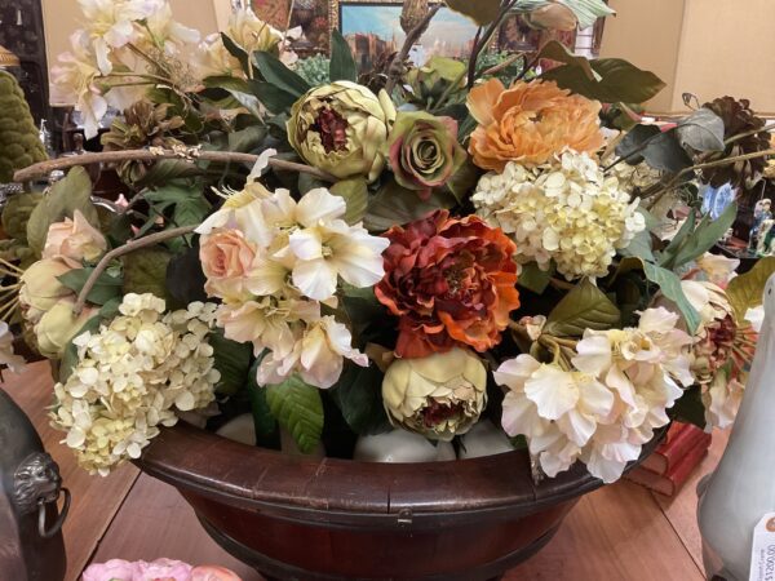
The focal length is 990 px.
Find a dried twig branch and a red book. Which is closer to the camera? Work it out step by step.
Dried twig branch: at (163, 154), depth ≈ 90.4 cm
Red book: at (672, 475), depth ≈ 132.2 cm
Compare the depths: 90.4 < 132.2
Closer: dried twig branch
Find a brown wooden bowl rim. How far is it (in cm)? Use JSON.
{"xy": [357, 480], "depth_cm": 89.5}
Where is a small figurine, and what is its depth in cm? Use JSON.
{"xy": [760, 221], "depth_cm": 237.6}
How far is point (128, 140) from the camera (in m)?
1.06
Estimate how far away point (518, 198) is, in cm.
94.5
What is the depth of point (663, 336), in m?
0.90
